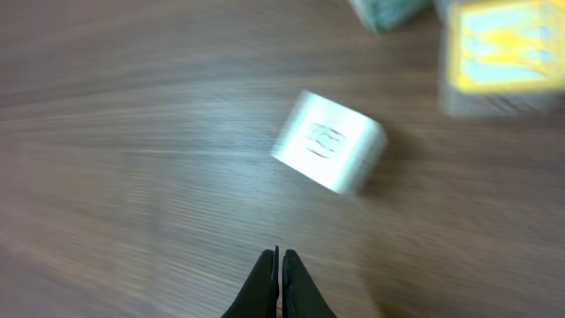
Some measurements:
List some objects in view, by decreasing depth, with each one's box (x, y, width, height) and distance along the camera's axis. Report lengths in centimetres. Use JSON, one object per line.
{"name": "white cube", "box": [272, 91, 116, 103], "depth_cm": 10.7}
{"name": "yellow and white box", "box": [448, 0, 117, 94], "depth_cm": 9.1}

